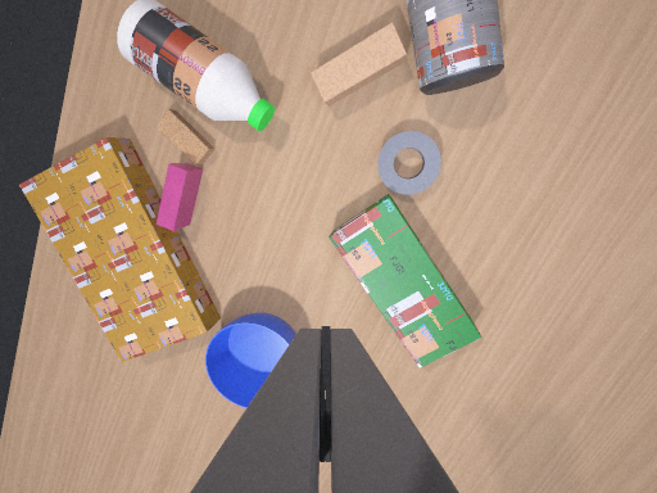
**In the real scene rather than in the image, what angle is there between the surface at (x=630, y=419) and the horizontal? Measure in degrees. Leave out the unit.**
0

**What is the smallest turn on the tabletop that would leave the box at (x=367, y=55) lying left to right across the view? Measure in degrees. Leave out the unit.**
28

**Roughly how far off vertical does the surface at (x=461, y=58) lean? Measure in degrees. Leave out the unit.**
82

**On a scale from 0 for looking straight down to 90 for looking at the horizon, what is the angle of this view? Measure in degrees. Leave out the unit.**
17

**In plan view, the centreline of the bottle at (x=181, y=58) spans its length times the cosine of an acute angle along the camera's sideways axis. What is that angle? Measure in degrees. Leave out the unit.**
34

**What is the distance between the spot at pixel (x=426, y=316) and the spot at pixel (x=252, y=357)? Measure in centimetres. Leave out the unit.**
24

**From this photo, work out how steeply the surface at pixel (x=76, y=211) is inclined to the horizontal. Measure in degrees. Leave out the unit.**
0

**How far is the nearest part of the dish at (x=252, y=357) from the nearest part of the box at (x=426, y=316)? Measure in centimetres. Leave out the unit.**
11

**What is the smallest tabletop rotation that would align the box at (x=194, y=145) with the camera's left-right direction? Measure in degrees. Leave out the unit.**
44

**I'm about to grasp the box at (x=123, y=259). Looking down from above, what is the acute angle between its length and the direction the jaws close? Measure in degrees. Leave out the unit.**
67

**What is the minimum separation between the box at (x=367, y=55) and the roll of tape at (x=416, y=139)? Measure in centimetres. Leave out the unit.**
6

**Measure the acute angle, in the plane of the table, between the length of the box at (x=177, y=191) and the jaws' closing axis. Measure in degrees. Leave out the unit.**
71

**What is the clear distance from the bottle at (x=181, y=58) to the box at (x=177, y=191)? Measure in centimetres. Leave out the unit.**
6

